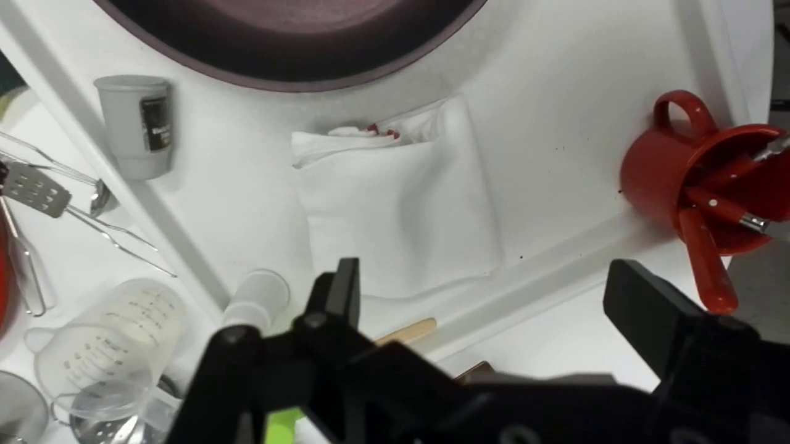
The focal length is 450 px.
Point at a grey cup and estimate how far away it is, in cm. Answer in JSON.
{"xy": [135, 126], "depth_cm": 31.6}
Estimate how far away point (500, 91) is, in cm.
35.5
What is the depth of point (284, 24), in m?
0.33
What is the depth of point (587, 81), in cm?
35.5
